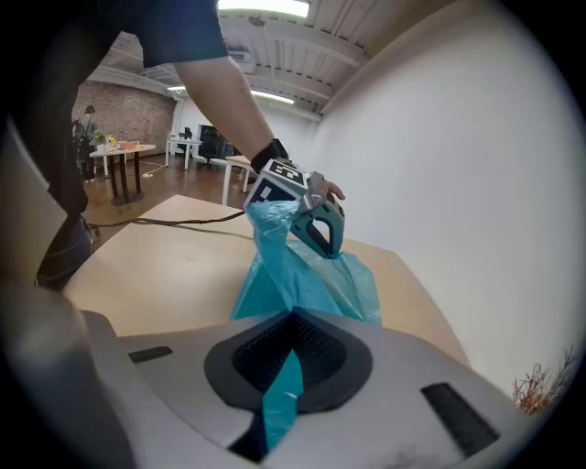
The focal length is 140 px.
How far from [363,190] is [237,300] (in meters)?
1.201

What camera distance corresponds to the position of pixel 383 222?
0.787 m

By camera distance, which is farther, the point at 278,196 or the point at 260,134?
the point at 260,134

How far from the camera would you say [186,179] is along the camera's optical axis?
2.458 meters

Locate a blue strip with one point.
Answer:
(285, 394)

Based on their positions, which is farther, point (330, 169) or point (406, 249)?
point (330, 169)

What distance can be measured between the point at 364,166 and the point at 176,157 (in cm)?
598.7

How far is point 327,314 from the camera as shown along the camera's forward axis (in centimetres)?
9.0

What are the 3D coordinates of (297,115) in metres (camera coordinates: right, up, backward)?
(0.113, 3.800, -3.518)

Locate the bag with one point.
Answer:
[302, 276]

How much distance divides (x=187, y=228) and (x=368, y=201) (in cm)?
110.7

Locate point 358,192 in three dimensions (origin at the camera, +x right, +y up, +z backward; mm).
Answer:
(571, 386, -1117)

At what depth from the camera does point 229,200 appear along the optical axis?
7.382 ft

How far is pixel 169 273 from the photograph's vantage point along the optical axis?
0.630 ft

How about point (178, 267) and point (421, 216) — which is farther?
point (421, 216)

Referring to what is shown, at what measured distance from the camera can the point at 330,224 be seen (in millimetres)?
215

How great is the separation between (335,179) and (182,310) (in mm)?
1855

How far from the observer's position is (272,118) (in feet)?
11.693

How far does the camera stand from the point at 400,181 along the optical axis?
69.3 cm
